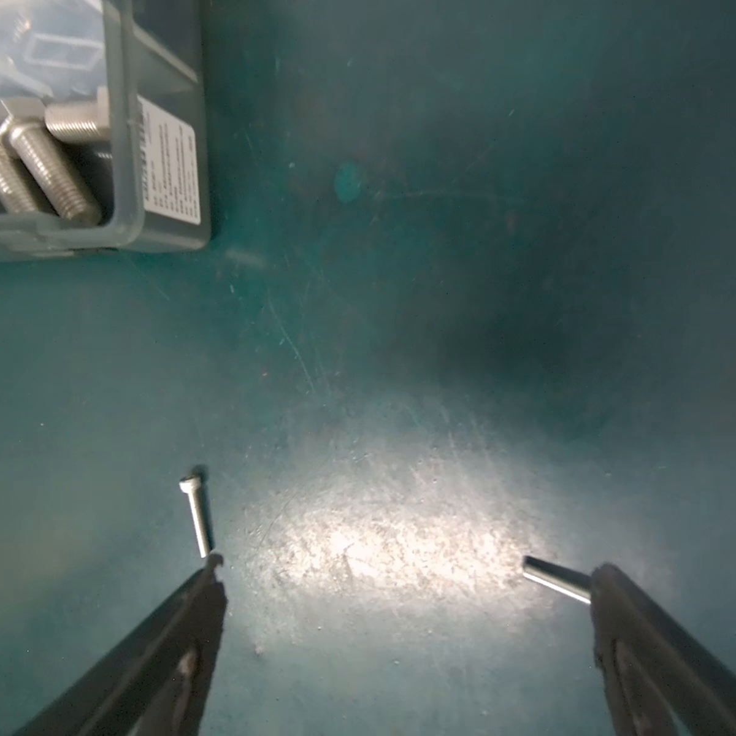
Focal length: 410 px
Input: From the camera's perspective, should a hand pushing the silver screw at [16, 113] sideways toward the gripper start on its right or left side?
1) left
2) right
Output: 1
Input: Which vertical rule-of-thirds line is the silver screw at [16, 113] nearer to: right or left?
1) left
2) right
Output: 1
